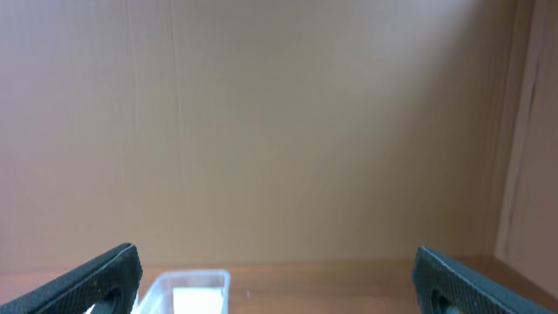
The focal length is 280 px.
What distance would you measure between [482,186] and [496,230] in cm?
12.9

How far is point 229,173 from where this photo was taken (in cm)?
65.2

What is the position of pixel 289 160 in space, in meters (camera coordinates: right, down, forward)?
(0.029, 0.011, 0.647)

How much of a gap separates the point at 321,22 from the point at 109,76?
1.512ft

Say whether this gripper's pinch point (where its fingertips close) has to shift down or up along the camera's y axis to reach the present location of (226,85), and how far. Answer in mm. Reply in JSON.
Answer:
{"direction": "up", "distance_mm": 185}

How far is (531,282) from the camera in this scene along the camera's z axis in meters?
0.61

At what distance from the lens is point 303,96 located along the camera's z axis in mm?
615

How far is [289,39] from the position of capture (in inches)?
23.10

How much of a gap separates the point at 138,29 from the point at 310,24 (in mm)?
356

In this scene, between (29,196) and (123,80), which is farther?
(29,196)

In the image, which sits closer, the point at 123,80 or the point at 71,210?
the point at 123,80

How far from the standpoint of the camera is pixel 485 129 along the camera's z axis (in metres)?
0.64

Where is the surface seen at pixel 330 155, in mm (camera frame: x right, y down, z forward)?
(124, 0, 646)

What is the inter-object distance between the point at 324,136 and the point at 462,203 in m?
0.38

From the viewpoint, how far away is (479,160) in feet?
2.15

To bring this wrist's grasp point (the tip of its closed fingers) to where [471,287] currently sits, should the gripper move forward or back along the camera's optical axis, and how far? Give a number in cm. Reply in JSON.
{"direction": "back", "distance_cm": 2.7}

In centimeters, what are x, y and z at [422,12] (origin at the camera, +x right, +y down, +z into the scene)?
(30.1, -29.6, 57.9)

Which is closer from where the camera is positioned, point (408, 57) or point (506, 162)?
point (408, 57)

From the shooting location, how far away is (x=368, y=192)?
668 millimetres

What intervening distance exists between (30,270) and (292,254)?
2.158 feet

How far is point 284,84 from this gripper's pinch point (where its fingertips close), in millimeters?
547

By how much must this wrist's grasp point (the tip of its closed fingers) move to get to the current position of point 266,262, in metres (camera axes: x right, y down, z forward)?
(-0.025, 0.230, 0.610)

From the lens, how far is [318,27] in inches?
22.92

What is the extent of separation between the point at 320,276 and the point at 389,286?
14.9 centimetres

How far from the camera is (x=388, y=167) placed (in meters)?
0.65
